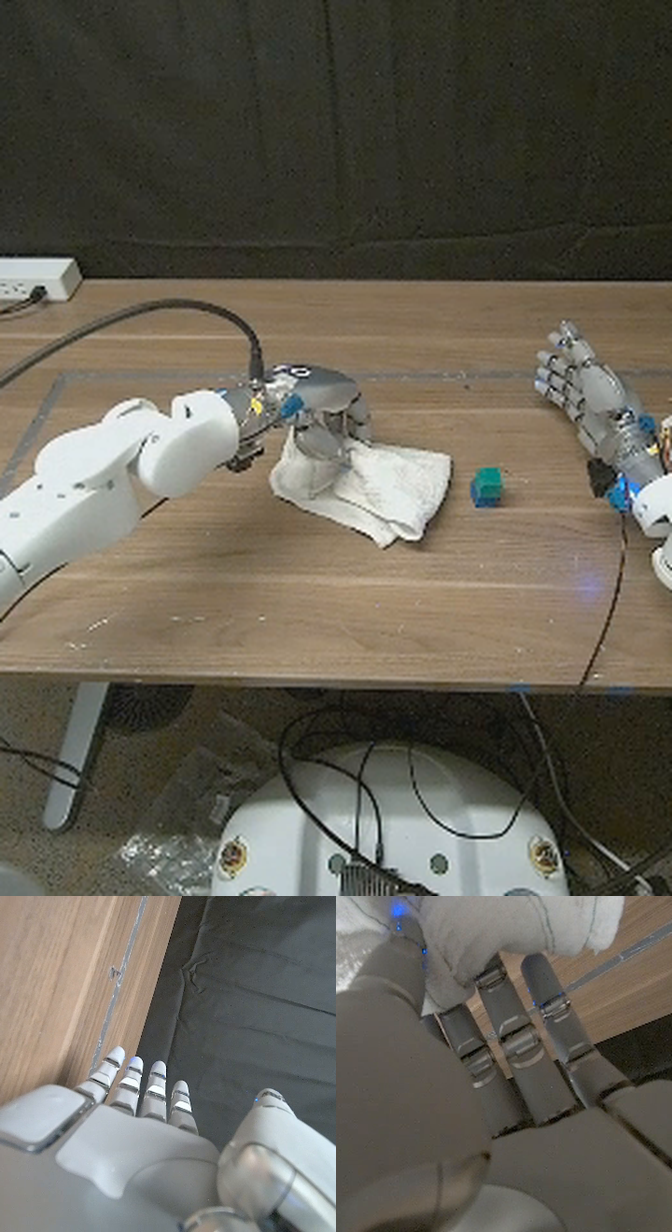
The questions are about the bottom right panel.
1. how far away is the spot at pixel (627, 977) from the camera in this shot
The spot at pixel (627, 977) has a depth from the camera of 321 millimetres.
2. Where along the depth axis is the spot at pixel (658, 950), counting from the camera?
The spot at pixel (658, 950) is at a depth of 284 millimetres.
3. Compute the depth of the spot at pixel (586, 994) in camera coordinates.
The distance from the camera to the spot at pixel (586, 994) is 339 millimetres.
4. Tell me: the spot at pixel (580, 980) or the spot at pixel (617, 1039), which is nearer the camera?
The nearer to the camera, of the spot at pixel (580, 980) and the spot at pixel (617, 1039), is the spot at pixel (580, 980).
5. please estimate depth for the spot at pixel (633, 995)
The depth of the spot at pixel (633, 995) is 375 millimetres.
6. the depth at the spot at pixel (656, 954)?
The distance from the camera to the spot at pixel (656, 954) comes out to 291 millimetres.
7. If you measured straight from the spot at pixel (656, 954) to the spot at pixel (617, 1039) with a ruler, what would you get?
The 3D distance between the spot at pixel (656, 954) and the spot at pixel (617, 1039) comes to 263 millimetres.
